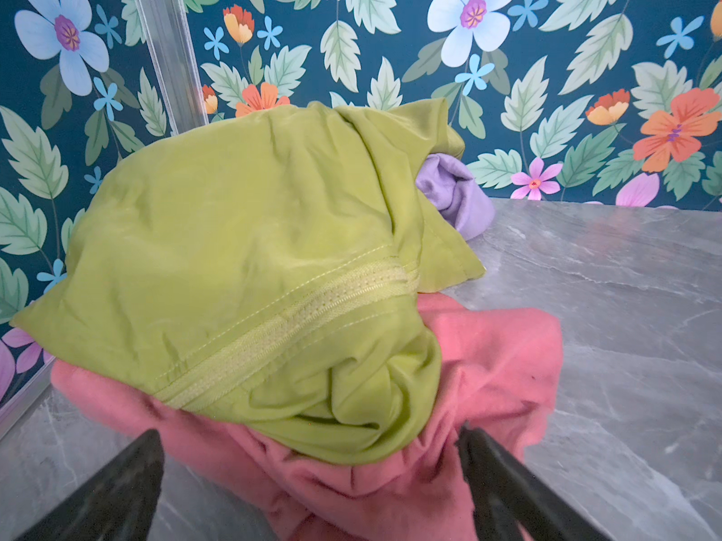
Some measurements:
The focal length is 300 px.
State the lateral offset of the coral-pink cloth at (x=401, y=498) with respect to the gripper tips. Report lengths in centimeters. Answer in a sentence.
The lateral shift required before the jaws line up with the coral-pink cloth at (x=401, y=498) is 4.0 centimeters right.
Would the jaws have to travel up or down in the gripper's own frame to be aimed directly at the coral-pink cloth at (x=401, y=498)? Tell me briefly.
You'd move down.
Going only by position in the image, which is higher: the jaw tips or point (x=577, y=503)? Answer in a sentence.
The jaw tips are higher in the image.
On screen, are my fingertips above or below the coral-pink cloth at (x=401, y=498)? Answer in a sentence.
In the photo, the fingertips are above the coral-pink cloth at (x=401, y=498).
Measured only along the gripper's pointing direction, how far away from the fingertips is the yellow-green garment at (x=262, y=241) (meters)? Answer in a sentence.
Only counting the approach direction, the yellow-green garment at (x=262, y=241) is forward of the fingertip plane by 0.094 meters.
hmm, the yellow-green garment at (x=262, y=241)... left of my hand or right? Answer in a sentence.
In this image, the yellow-green garment at (x=262, y=241) sits on the gripper's left.
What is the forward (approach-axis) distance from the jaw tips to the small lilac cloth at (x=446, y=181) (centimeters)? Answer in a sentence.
The forward distance from the fingertips along the approach axis to the small lilac cloth at (x=446, y=181) is 21.2 centimeters.
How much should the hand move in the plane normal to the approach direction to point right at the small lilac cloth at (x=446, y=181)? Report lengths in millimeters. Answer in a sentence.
It's 119 millimeters right and 36 millimeters up in the gripper's frame.
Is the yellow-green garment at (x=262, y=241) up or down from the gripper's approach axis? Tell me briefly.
Shift up.
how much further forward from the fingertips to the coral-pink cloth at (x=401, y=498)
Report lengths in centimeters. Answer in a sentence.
Ignoring sideways offset, the coral-pink cloth at (x=401, y=498) is ahead of the fingertips along the tool axis by 1.8 centimeters.
